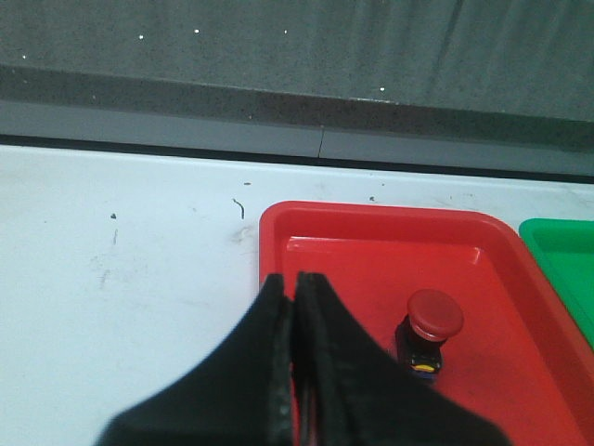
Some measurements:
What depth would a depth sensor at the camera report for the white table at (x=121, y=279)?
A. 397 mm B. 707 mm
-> A
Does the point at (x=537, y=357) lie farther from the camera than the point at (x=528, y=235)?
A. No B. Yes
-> A
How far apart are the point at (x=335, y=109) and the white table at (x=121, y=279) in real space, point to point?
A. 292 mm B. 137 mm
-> A
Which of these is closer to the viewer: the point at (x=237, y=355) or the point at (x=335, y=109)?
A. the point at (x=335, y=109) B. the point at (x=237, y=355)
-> B
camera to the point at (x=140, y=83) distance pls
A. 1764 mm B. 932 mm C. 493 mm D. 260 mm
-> C
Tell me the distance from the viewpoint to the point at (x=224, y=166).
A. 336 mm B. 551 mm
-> B
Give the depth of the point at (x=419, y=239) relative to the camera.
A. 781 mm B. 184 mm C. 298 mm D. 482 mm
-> D
